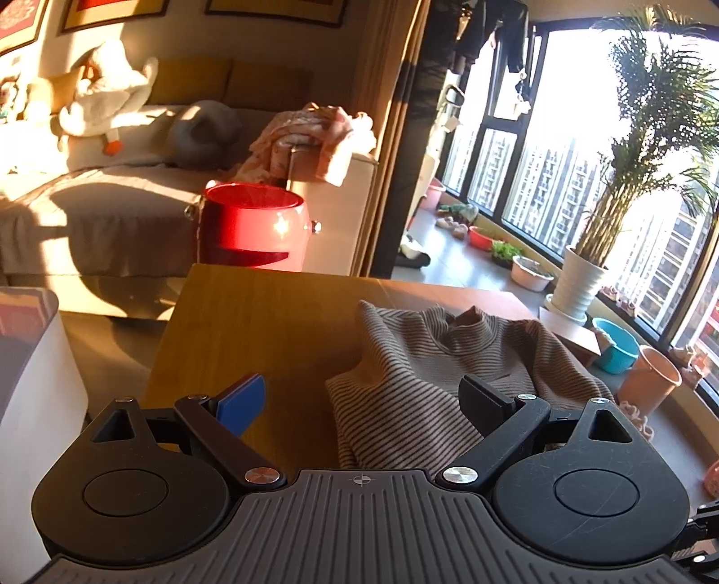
distance camera to the spot at (615, 336) (m)	1.5
the spot at (131, 255) vs the spot at (483, 83) closest	spot at (131, 255)
measured distance the spot at (615, 336) to the spot at (483, 83) (m)	3.1
the spot at (626, 387) range from camera (m)	1.2
